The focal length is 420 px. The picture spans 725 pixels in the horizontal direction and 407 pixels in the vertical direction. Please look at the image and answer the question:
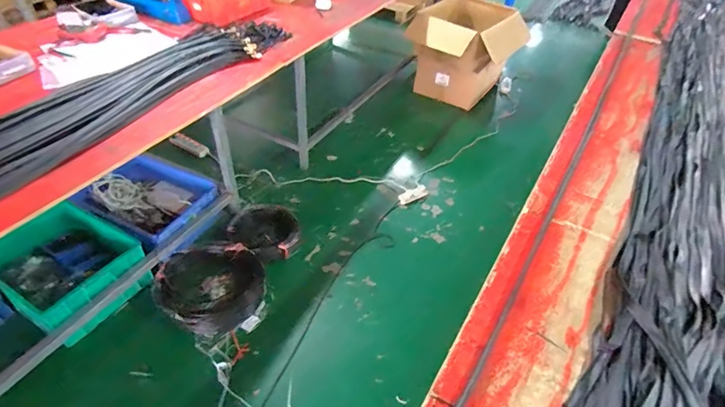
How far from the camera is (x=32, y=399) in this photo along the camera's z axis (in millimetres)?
1358

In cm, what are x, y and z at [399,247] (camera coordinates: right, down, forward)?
(17.6, 21.1, 201.6)

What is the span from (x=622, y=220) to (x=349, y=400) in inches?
41.42

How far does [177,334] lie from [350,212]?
984 millimetres

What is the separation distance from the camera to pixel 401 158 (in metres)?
2.613

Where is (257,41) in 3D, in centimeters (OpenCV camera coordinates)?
(-45.2, -70.1, 180.7)

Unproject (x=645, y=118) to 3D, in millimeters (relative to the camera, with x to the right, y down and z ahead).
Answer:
(1046, -313, 1546)

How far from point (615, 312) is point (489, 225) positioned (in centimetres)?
123.6

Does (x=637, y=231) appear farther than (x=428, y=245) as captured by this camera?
No

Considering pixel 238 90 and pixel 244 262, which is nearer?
pixel 238 90

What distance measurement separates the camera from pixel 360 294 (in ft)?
5.947

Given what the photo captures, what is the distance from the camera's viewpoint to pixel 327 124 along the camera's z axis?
2.567 m

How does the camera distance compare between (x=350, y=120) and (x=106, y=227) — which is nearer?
(x=106, y=227)

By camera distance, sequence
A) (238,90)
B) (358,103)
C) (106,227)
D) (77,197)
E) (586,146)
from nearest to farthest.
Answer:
(586,146)
(238,90)
(106,227)
(77,197)
(358,103)

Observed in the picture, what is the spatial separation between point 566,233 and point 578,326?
0.285 metres

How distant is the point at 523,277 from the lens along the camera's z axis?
974 mm

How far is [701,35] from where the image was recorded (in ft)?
6.826

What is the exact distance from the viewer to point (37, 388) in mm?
1380

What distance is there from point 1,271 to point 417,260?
67.35 inches

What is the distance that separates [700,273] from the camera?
3.061 ft

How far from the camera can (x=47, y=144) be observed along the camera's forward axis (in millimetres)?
1249

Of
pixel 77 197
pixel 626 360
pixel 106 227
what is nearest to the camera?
pixel 626 360

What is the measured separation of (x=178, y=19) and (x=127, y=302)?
1.313 metres
